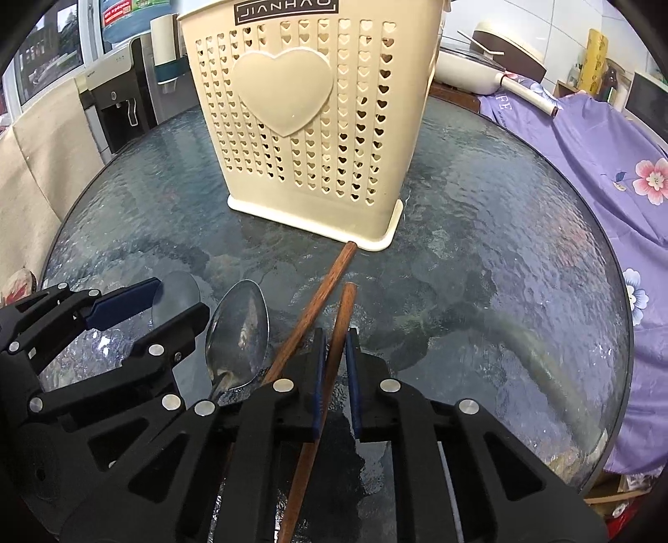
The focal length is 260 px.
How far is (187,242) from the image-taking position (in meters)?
0.17

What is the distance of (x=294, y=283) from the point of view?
0.15 meters

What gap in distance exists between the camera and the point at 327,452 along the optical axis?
3.89 inches

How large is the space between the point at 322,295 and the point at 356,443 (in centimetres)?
8.1

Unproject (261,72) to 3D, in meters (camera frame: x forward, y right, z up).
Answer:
(0.095, -0.035, 0.097)

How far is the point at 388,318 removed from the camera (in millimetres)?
142

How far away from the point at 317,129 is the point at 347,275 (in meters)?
0.09

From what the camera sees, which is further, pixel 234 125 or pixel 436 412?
pixel 234 125

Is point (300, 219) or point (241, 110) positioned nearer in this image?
point (241, 110)

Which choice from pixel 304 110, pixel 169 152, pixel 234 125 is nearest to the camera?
pixel 304 110

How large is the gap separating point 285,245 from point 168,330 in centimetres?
9.7

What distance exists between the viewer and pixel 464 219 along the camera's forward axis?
196mm

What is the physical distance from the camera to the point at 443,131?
1.039 feet

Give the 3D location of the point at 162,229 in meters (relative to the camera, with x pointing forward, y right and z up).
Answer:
(0.183, -0.146, 0.035)

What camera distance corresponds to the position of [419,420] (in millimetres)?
61

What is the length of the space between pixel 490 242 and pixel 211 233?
0.726 ft

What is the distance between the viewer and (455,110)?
0.41 metres
